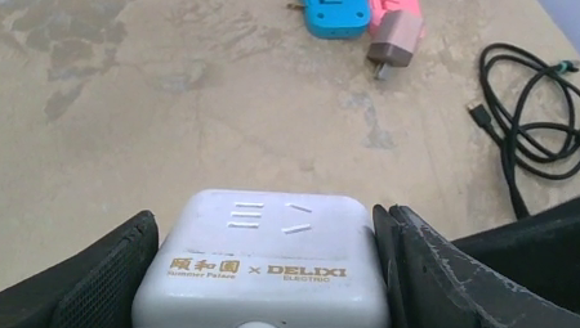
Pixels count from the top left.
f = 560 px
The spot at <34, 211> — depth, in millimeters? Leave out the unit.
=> 326
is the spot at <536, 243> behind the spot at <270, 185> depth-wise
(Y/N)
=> N.
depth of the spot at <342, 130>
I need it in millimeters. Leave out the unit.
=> 447
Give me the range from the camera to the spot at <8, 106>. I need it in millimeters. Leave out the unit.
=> 343
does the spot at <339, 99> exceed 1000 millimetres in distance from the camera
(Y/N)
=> N.
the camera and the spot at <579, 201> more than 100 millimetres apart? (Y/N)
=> Y.
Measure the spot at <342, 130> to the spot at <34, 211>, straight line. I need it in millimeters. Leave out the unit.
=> 232
